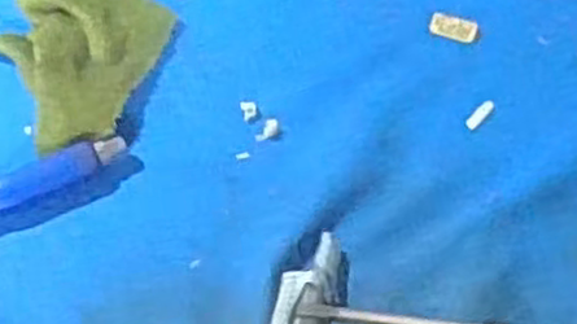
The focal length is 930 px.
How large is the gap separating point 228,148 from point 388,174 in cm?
8.3

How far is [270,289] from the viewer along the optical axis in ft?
1.382

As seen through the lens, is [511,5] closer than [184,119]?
No

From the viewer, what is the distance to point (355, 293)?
0.431 m

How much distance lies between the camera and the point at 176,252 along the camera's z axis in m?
0.440

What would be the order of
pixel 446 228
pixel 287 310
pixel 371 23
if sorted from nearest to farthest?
1. pixel 287 310
2. pixel 446 228
3. pixel 371 23

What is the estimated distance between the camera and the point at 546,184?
0.476 meters

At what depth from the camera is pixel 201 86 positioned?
505mm

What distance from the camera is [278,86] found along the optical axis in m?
0.507

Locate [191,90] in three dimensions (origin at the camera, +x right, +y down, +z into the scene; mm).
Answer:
(-53, -39, 504)

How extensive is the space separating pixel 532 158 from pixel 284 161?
12.8cm

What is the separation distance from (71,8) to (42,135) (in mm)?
81

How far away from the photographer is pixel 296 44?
0.527 meters

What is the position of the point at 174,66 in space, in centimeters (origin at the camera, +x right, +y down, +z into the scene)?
(-6.4, -5.3, 51.3)

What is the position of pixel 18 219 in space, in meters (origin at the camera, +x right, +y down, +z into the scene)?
(-0.131, 0.028, 0.445)

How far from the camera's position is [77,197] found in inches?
17.93

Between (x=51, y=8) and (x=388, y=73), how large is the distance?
19.0 cm

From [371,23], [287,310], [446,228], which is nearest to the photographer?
[287,310]

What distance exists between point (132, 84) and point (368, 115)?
0.418 ft

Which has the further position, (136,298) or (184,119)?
(184,119)

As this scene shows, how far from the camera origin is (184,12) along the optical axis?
0.538 m

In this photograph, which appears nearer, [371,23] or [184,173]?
[184,173]

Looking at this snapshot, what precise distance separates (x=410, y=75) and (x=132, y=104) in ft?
0.505
